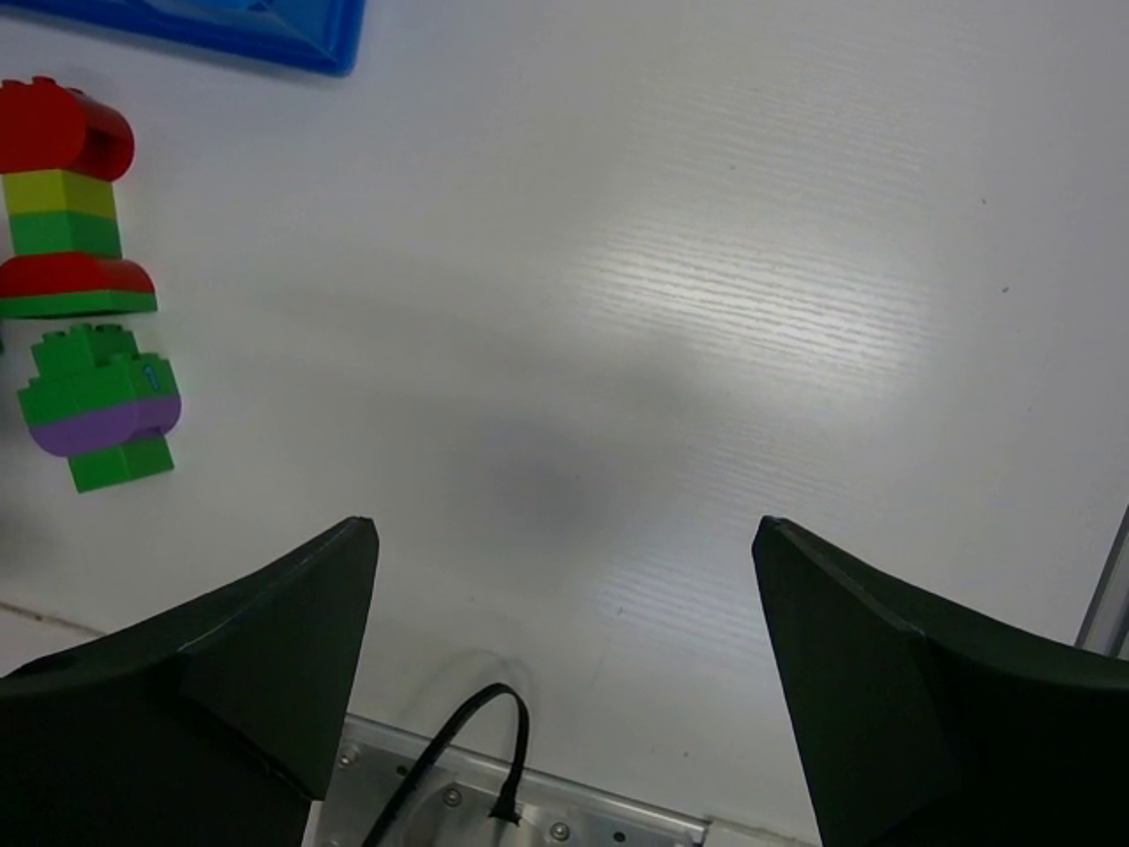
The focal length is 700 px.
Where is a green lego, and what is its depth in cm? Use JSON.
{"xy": [73, 352], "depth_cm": 33.4}
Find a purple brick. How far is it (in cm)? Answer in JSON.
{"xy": [138, 419], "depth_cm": 33.7}
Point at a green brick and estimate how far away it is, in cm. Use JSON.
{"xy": [41, 233], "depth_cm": 32.7}
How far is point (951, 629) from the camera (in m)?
0.085
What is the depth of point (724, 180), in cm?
31.4
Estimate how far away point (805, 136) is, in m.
0.307
